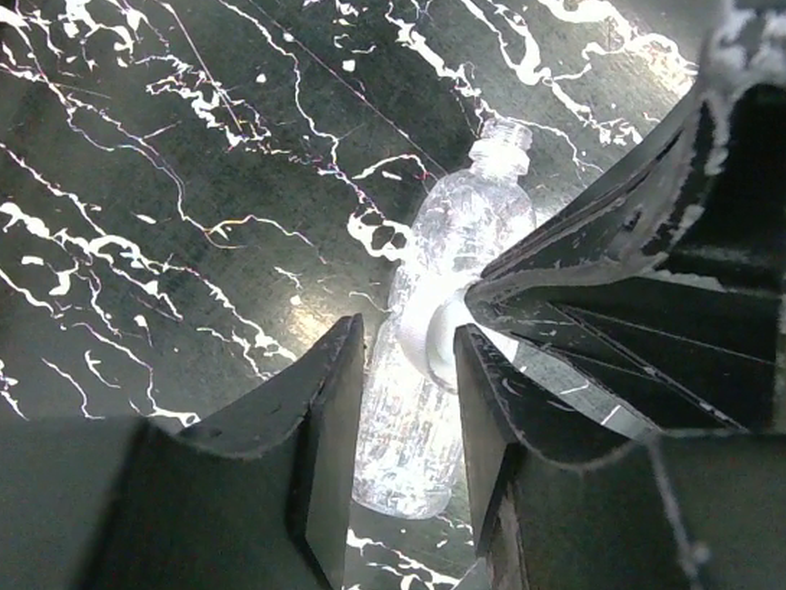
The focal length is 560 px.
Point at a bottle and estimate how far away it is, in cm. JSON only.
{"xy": [478, 212], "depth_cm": 28.6}
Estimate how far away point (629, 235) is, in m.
0.080
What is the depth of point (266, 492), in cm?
6.5
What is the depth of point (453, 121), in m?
0.319
